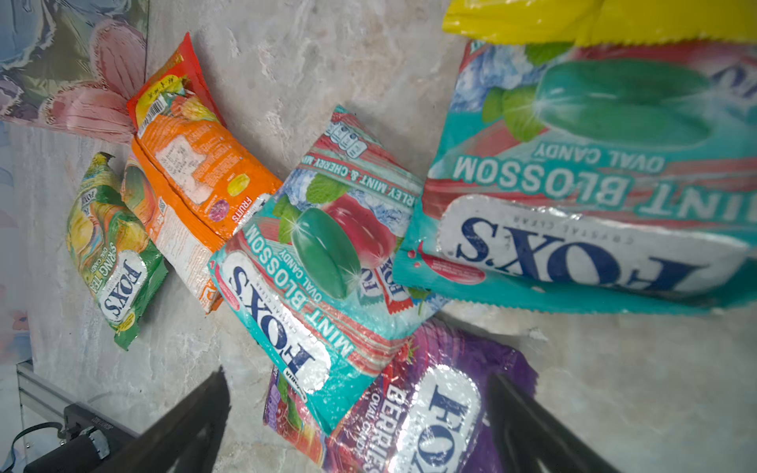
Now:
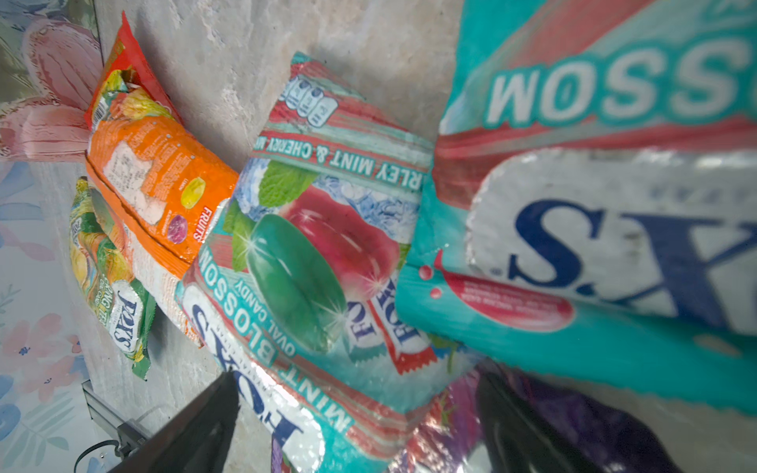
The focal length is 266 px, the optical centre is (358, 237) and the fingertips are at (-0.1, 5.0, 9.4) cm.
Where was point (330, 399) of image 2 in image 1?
[340, 332]
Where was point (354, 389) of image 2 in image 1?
[359, 323]
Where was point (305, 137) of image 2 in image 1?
[344, 163]
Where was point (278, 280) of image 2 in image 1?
[315, 251]
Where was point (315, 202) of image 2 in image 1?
[347, 204]
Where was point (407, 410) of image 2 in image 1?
[391, 338]
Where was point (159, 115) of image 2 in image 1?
[213, 120]
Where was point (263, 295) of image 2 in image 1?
[301, 260]
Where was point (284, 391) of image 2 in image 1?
[305, 329]
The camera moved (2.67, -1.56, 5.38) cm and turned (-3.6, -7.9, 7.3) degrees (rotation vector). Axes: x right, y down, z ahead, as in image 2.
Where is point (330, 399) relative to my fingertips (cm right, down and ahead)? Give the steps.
Match in image 1: (340, 332)
Lens distortion: small
With the camera's turn undone = (340, 332) rotated by (3.6, 7.9, -7.3) degrees = (388, 313)
Disparity in y = 313 − 399 = -86 px
Pixels from centre = 313 − 237 = 76 px
Depth = (focal length × move down − pixels from centre × move ahead) ÷ disparity = (266 × (-1.56) − 76 × 5.38) ÷ (-86) = (-414.96 − 408.88) ÷ (-86) = -823.84 ÷ (-86) = 9.6 cm
Right of the camera ≈ -1.0 cm
Down from the camera ≈ 5.5 cm
Offset = (right, down, depth) − fingertips = (-1.0, 5.5, 9.6) − (-0.1, 5.0, 9.4) = (-0.9, 0.5, 0.2) cm
Would closing now pinch that exact spot? yes
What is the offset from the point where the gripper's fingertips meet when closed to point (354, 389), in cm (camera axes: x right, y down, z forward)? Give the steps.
Match in image 1: (359, 323)
Lens distortion: small
With the camera's turn undone = (359, 323) rotated by (3.6, 7.9, -7.3) degrees = (405, 303)
Disparity in y = 303 − 389 = -86 px
Pixels from centre = 303 − 237 = 66 px
Depth = (focal length × move down − pixels from centre × move ahead) ÷ disparity = (266 × (-1.56) − 66 × 5.38) ÷ (-86) = (-414.96 − 355.08) ÷ (-86) = -770.04 ÷ (-86) = 9.0 cm
Right of the camera ≈ -0.1 cm
Down from the camera ≈ 4.8 cm
Offset = (right, down, depth) − fingertips = (-0.1, 4.8, 9.0) − (-0.1, 5.0, 9.4) = (0.0, -0.2, -0.4) cm
Would closing now pinch that exact spot? yes
